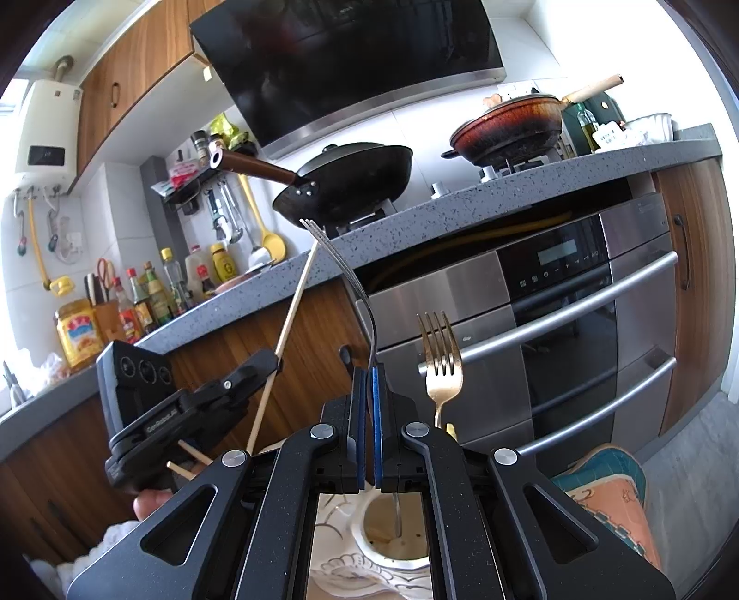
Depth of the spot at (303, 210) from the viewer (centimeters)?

About 56.2 cm

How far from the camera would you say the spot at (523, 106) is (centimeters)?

About 41.5 cm

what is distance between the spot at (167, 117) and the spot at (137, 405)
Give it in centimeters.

About 106.4 cm

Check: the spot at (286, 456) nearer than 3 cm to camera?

No

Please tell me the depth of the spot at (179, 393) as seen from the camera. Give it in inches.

About 5.5 in

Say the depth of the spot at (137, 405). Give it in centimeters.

About 15.4 cm

